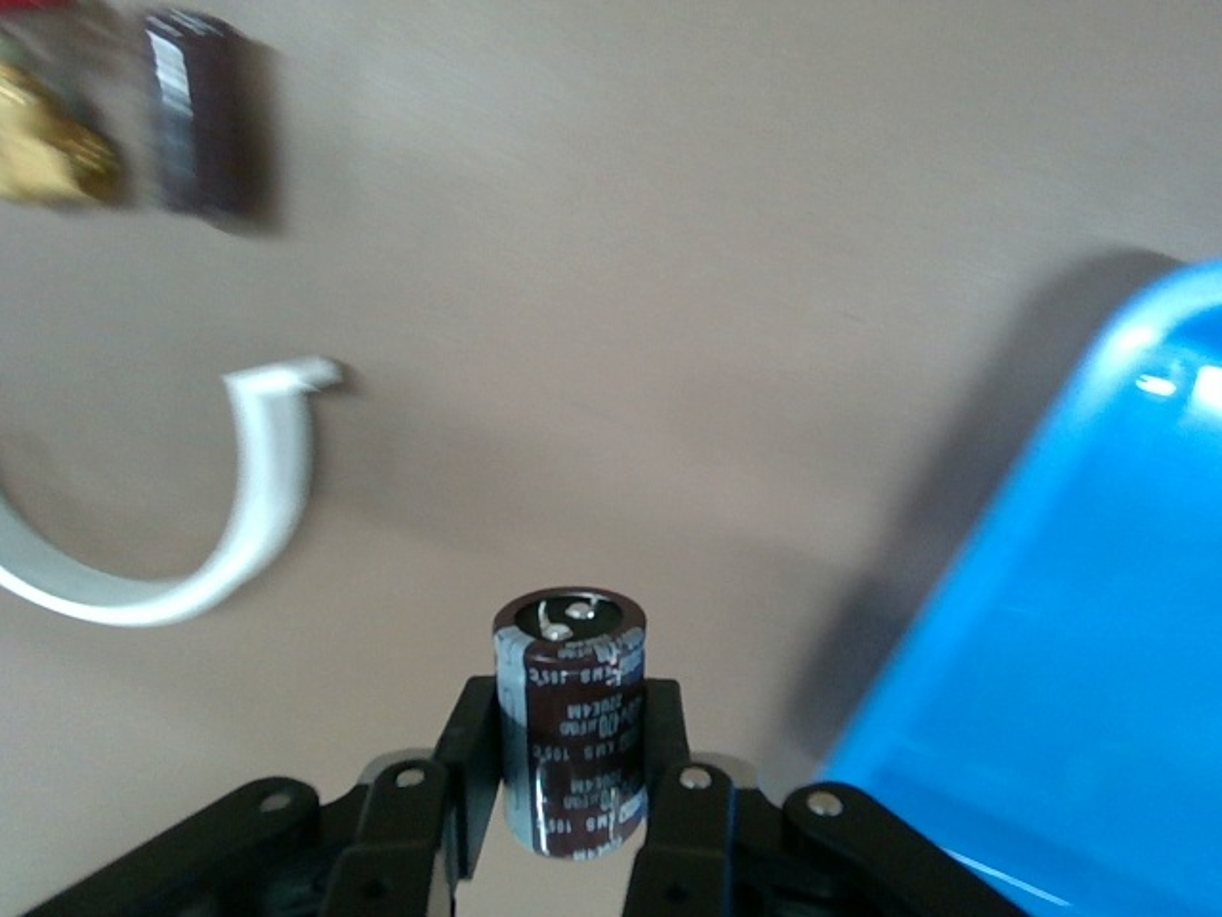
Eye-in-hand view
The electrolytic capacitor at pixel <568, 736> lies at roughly 5 in from the camera.
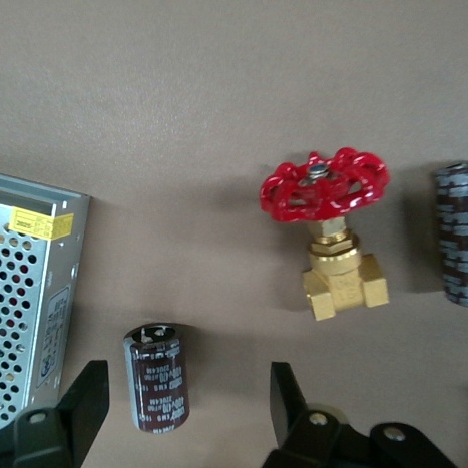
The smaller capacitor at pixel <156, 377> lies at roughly 7 in from the camera.
